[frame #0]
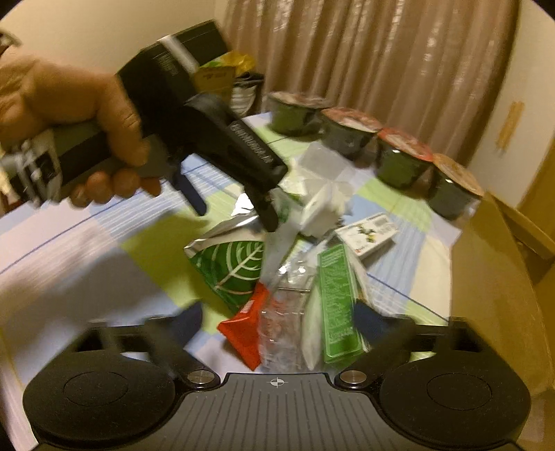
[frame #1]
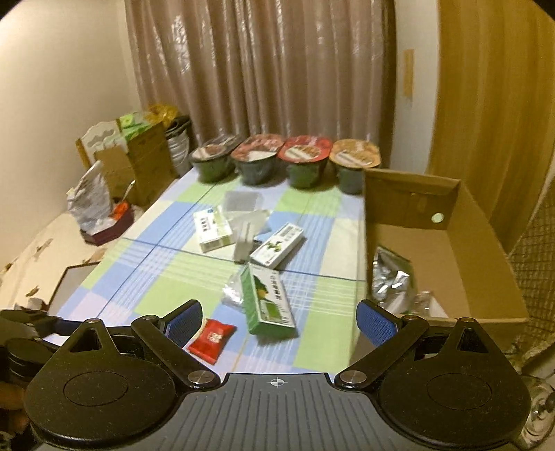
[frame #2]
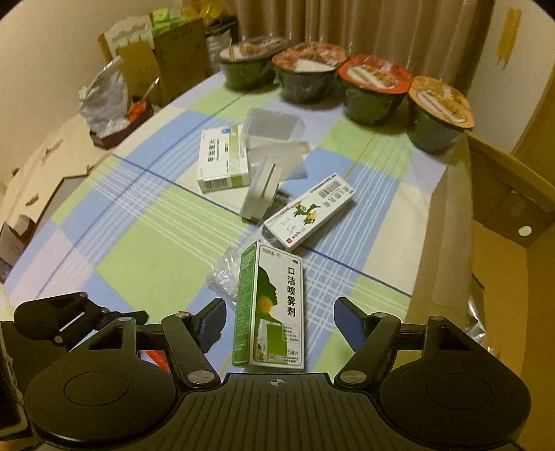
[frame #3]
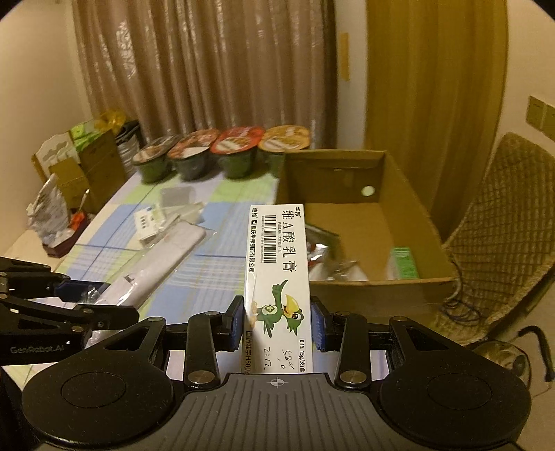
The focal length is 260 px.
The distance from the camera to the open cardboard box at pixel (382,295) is 25.9cm.
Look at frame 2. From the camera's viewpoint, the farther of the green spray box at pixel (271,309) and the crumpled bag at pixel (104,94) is the crumpled bag.
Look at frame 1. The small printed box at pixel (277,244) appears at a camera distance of 47.0cm.
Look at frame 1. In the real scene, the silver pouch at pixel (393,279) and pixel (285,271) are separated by 18.4cm, point to point.
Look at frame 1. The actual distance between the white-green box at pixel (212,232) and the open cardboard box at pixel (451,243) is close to 50.4cm.
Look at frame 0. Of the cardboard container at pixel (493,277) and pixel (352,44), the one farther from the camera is pixel (352,44).
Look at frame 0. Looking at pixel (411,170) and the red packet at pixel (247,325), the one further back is pixel (411,170).
